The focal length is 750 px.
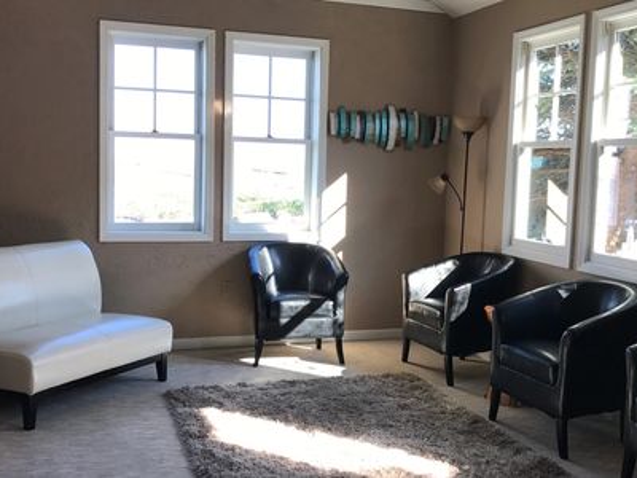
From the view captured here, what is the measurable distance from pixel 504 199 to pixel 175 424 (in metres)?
2.76

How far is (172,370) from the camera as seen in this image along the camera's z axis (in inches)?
193

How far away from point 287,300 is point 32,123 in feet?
6.78

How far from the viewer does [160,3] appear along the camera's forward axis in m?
5.17

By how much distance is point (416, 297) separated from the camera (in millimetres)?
5168

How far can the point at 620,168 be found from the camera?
4269 mm

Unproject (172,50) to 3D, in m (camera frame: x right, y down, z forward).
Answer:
(-1.04, -1.35, 5.38)

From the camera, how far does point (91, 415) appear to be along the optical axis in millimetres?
4011

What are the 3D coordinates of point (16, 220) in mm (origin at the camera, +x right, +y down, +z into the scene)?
(-2016, -122, 5042)

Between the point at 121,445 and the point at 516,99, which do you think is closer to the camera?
the point at 121,445

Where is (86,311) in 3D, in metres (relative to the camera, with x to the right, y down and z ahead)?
(-1.44, 0.45, 4.70)

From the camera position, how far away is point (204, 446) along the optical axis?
3542mm

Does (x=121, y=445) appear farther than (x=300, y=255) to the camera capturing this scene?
No

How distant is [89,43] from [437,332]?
3.00 metres

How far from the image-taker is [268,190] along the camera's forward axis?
5.71 m

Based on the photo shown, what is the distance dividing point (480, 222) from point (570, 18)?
63.6 inches

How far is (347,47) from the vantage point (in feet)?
18.6

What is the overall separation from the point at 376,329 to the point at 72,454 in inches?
118

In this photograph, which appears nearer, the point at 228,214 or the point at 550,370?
the point at 550,370

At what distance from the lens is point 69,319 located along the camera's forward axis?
178 inches

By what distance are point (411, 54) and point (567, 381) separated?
3.19 metres
